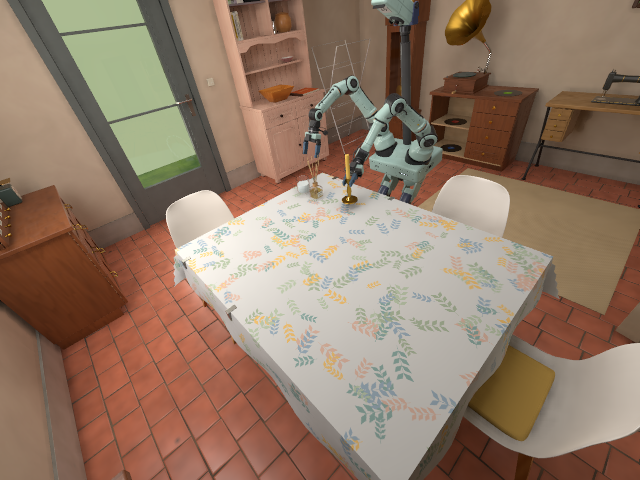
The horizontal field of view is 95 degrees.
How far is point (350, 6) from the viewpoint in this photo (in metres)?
3.815

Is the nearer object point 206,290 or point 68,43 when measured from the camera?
point 206,290

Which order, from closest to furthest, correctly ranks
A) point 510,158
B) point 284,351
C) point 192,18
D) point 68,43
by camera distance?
point 284,351, point 192,18, point 510,158, point 68,43

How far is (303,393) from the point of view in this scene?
2.832 feet

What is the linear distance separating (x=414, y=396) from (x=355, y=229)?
816 mm

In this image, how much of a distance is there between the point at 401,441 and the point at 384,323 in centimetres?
35.5

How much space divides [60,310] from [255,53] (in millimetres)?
2986

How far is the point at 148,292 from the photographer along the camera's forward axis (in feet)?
7.771

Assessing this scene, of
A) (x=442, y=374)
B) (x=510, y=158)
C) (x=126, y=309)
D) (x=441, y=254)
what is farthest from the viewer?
(x=510, y=158)

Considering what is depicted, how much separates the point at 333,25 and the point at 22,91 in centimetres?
331.3

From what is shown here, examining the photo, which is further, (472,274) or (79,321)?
(79,321)

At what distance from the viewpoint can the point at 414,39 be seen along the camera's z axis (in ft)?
11.051

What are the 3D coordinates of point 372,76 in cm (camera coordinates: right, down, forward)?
(77.1, -240.3, 427.9)

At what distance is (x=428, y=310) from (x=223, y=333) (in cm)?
144.9

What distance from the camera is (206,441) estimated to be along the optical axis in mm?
1472

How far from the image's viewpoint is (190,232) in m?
1.867

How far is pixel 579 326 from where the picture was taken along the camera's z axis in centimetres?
172.7

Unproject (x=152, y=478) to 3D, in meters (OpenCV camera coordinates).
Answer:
(-0.792, 1.127, 1.376)

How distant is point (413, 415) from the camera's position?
0.785 m

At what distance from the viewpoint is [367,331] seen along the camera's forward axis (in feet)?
3.288

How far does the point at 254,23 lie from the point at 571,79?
3179 mm

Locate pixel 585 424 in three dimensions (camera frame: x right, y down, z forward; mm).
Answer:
(805, 560, 883)

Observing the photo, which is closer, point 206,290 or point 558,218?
point 206,290
